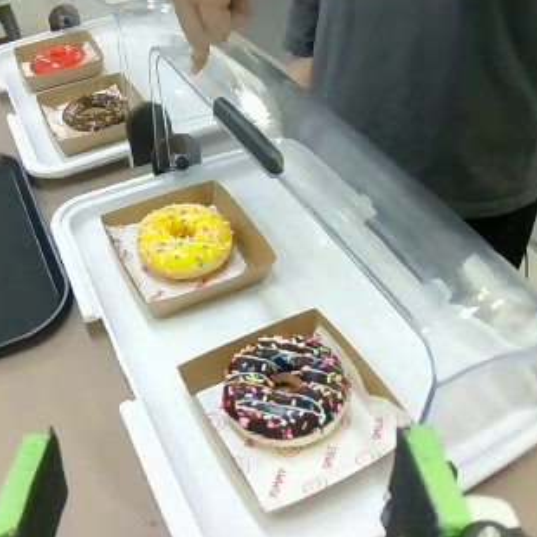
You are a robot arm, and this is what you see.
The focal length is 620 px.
Query: Does the yellow donut span more than 5.6 centimeters in width?
A. No
B. Yes
Result: B.
Query: Which lateral direction should the yellow donut be displaced in so that it is horizontally centred in the frame, the camera remaining stationary?
A. left
B. right
Result: B.
